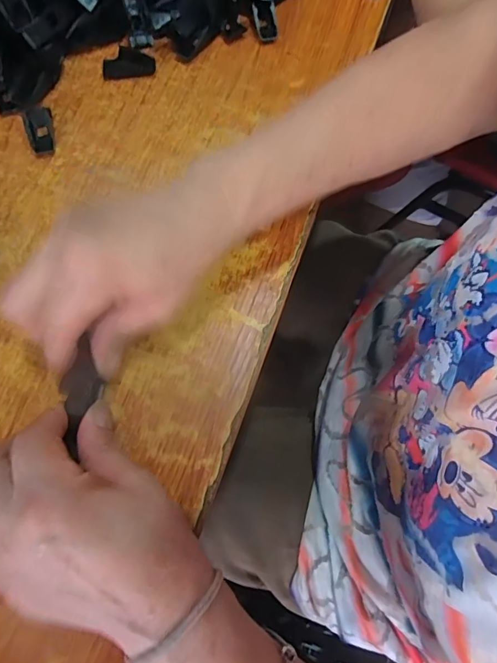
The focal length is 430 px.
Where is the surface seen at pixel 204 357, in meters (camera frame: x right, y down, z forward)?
(-0.029, 0.017, 0.280)

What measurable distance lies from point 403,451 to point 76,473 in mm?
190

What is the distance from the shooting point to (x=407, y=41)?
0.845 ft

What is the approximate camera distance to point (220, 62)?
35.1 cm

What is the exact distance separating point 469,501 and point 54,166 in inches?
13.50

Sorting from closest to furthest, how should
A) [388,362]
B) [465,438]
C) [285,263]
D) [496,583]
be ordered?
[496,583] → [465,438] → [285,263] → [388,362]

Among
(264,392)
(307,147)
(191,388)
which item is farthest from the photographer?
(264,392)

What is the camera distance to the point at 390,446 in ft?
0.935

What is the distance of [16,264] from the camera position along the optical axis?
298 mm

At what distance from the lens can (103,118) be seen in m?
0.335

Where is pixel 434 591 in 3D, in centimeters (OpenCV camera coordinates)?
(9.4, 13.1, 21.9)

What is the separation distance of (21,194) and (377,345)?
29.8cm

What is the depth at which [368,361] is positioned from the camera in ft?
1.218

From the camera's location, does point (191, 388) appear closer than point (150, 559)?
No

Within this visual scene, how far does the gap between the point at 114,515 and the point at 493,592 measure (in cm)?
16.7

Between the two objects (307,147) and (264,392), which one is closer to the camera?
(307,147)

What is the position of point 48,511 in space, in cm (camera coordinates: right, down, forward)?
(-8.5, 7.6, 18.5)

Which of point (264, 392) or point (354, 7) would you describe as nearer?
point (354, 7)

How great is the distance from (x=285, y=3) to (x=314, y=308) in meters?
0.280

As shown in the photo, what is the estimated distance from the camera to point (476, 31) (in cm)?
24.4

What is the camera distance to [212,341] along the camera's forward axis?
0.284 metres

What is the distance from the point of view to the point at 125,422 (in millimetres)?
267

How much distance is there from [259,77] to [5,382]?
0.300 metres
